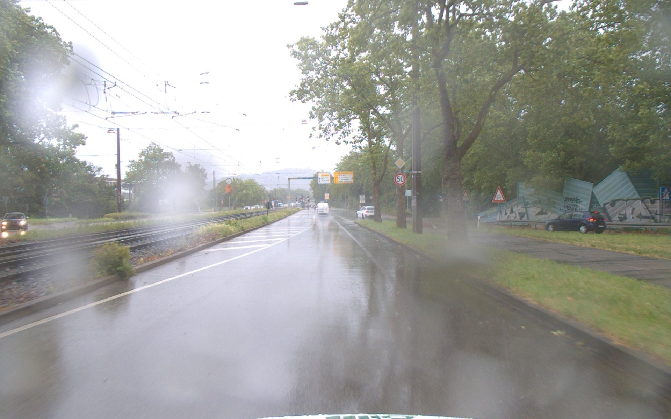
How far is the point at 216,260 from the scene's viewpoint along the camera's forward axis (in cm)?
1536

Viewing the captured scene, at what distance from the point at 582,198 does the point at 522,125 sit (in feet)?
30.0

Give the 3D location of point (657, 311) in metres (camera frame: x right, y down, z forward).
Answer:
(3.78, 1.20, 6.74)

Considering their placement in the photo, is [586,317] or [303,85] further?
[303,85]

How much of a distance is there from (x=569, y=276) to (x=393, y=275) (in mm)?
17026

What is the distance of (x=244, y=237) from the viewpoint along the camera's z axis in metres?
26.1

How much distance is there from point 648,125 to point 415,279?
1851cm

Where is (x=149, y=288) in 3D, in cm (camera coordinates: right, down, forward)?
(-342, 140, 1005)

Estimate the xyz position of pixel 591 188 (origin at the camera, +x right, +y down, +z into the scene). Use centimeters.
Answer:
(1867, -126, 4204)

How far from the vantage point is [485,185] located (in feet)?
164

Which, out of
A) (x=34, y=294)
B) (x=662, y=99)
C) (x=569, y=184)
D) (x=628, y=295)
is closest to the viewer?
(x=628, y=295)

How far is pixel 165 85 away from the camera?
2735cm

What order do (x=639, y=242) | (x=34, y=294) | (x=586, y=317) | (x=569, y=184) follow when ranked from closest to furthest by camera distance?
(x=586, y=317) → (x=34, y=294) → (x=639, y=242) → (x=569, y=184)

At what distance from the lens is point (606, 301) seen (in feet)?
25.2

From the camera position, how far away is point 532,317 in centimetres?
825

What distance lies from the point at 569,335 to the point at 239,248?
1382 centimetres

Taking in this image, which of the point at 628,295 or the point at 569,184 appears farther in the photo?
the point at 569,184

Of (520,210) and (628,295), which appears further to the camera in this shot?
(520,210)

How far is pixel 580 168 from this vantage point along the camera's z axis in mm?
49018

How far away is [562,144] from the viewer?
42.6 metres

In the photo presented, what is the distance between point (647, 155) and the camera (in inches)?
1373

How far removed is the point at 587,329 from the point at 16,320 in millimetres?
7068

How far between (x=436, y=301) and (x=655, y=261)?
13.4 meters
